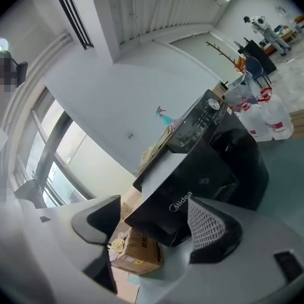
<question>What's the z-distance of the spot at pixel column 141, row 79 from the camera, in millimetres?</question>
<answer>1148 millimetres.</answer>
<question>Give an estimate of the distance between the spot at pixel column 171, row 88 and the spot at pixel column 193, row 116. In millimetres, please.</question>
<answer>1171 millimetres.</answer>
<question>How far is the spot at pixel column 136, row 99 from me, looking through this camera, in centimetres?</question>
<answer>114 centimetres.</answer>
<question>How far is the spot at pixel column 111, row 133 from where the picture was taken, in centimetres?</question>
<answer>112 centimetres.</answer>
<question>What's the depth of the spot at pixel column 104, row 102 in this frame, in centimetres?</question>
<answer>111 centimetres.</answer>
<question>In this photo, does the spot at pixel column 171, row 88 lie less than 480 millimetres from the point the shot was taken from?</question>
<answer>No.</answer>
